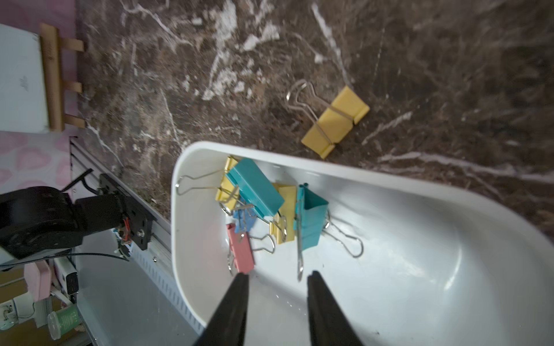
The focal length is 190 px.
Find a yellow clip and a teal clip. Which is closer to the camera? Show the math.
Yellow clip: at (222, 196), depth: about 21.5 cm
Teal clip: at (258, 192), depth: about 15.9 cm
Depths: 15.9 < 21.5
Closer: teal clip
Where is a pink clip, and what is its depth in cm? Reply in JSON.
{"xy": [241, 250], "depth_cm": 21.8}
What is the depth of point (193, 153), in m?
0.17
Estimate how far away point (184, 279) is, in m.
0.20
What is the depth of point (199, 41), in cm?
23.9
